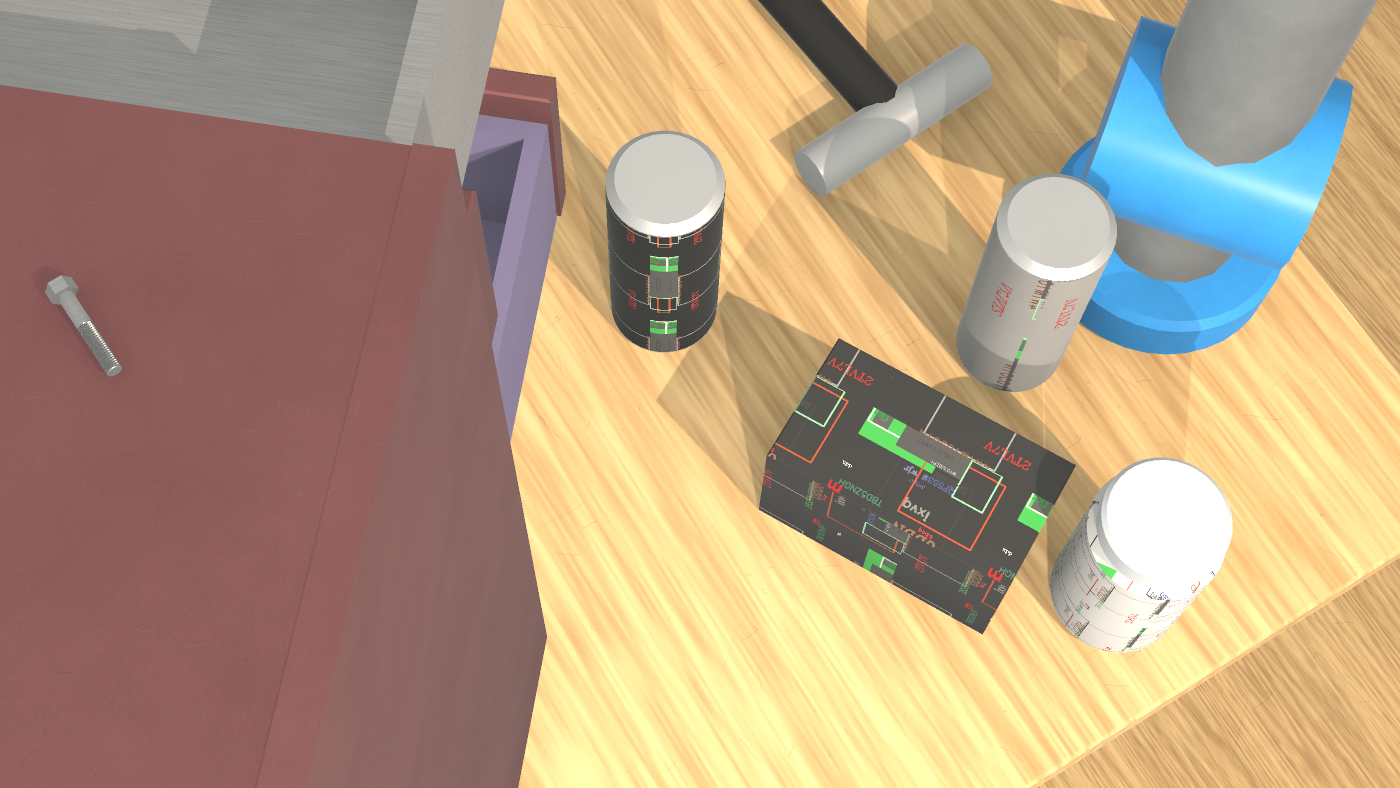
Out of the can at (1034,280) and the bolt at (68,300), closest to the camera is the bolt.
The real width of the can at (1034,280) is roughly 5 centimetres.
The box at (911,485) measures 12 centimetres across.
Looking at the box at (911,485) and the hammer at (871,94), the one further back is the hammer.
